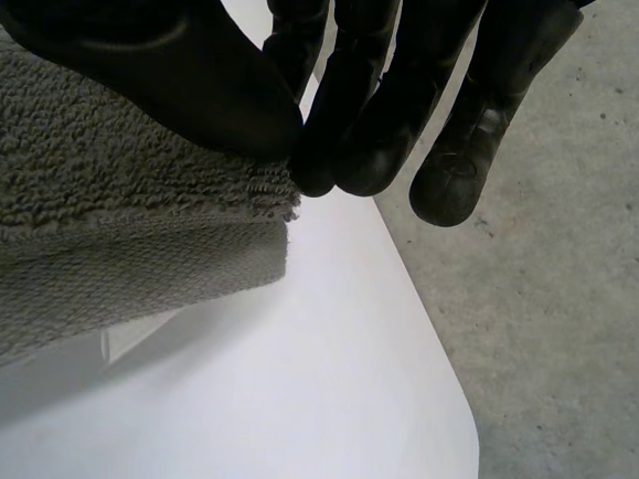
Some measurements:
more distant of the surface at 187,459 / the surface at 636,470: surface at 636,470
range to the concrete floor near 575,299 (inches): 19.5
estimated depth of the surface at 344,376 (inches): 12.0
